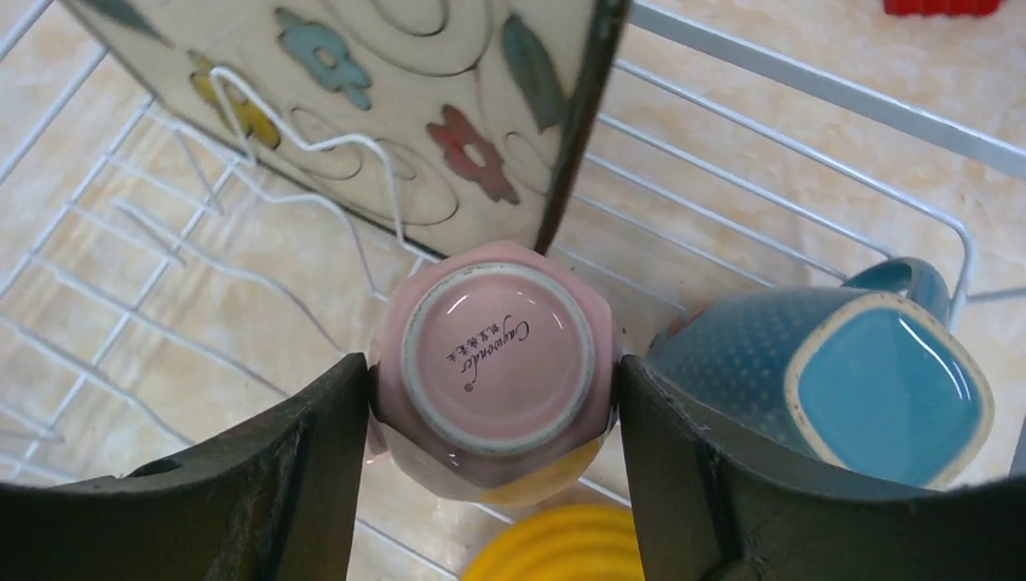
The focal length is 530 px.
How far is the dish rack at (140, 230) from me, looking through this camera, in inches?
I'd estimate 10.9 inches.
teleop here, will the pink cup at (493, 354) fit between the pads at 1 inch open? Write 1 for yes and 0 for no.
0
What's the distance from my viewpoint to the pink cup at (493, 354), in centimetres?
About 12.5 centimetres.
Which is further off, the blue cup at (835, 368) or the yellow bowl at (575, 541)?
Farther: the yellow bowl
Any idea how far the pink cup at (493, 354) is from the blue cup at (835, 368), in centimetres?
approx 9.0 centimetres
